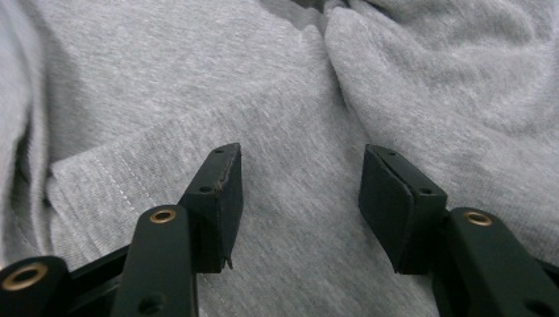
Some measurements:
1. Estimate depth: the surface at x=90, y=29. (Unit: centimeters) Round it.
15 centimeters
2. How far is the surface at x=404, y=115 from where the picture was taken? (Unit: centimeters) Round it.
10 centimeters
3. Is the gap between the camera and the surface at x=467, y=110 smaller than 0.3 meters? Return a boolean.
true
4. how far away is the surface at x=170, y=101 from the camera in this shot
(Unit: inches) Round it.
5 inches
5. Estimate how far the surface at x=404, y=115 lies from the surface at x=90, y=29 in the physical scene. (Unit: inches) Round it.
7 inches
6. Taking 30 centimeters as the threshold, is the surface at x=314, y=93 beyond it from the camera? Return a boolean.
false
